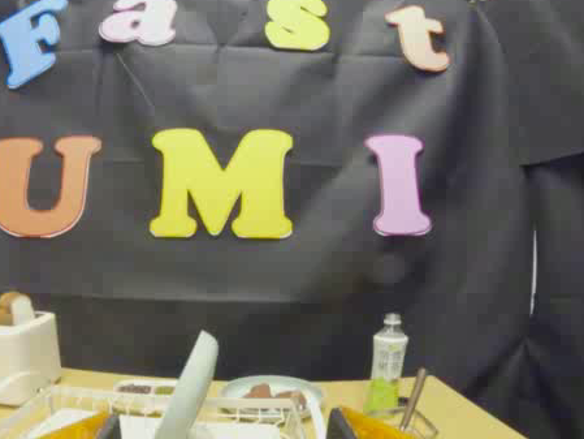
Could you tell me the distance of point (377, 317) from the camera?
104.4cm

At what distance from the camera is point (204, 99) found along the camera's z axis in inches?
41.11

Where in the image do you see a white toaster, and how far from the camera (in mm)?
[12,354], 556 mm

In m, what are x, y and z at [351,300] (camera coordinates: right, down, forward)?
(0.155, 0.230, 1.040)

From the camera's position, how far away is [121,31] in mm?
1015

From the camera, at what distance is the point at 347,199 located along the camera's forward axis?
107.3cm

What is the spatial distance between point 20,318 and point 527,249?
4.231 ft

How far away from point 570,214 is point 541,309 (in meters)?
0.31

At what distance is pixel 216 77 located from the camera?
105.9cm

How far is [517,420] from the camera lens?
38.05 inches

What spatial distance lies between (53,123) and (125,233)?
15.94 inches

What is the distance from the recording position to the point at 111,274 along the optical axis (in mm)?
948

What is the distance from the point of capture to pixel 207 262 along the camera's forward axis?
3.272ft

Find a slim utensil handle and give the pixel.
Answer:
(414, 400)

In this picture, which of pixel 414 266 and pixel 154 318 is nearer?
pixel 154 318

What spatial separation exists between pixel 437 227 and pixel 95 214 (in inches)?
35.19

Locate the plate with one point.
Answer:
(181, 400)

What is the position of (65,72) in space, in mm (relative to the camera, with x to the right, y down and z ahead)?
(-604, -488, 975)

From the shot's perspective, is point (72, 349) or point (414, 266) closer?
point (72, 349)
